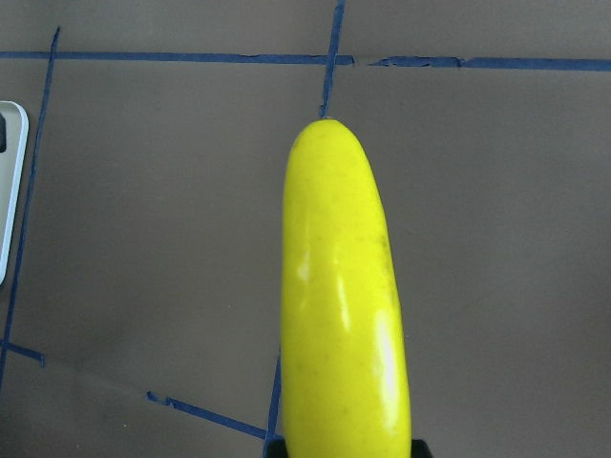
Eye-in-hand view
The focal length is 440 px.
**Question:** Along the viewing direction, how far away is the surface at x=504, y=160?
**Answer:** Maybe 39.8 cm.

**Question:** Give me the range from the camera to the surface at x=22, y=338.
**Answer:** Estimated at 58.7 cm.

**Question:** Can you tell how far the surface at x=9, y=265 is from the camera?
**Answer:** Approximately 60.3 cm.

**Question:** Camera distance of the surface at x=367, y=31?
**Answer:** About 44.8 cm from the camera.

**Question:** Need the camera-distance difference: the surface at x=120, y=331 minus the surface at x=582, y=233.
**Answer:** Around 15.9 cm, I think.

**Question:** Give me the range from the camera to the surface at x=226, y=364.
**Answer:** Close to 48.1 cm.

**Question:** what's the real distance the surface at x=120, y=331 to the surface at x=22, y=338
**Answer:** approx 16.6 cm

